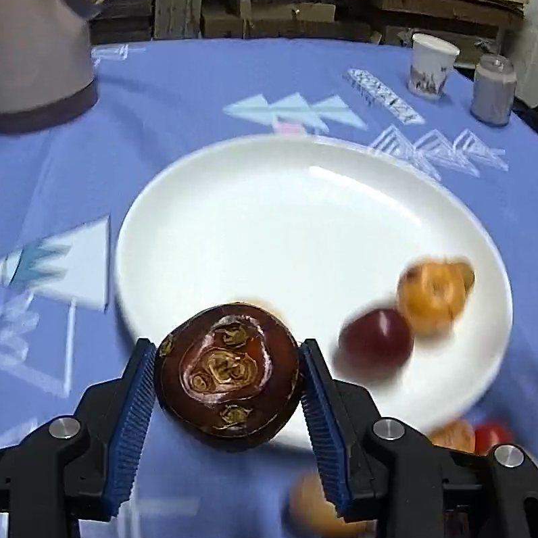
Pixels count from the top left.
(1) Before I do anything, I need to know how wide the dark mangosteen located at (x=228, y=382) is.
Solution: 3.9 cm.
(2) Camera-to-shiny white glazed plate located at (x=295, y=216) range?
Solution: 31.6 cm.
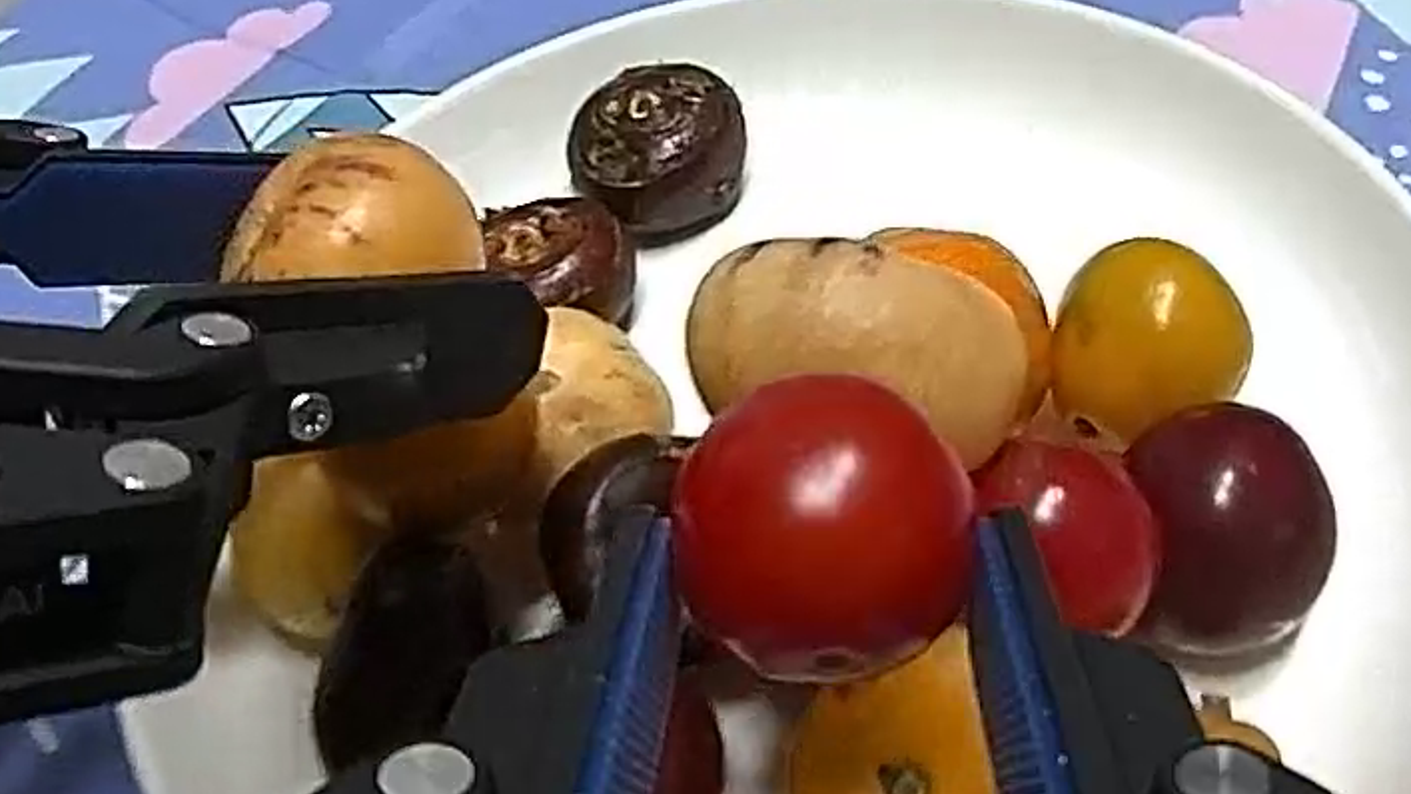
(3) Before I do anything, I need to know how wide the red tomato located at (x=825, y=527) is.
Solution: 2.8 cm.
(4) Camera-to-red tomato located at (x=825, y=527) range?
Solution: 10.8 cm.
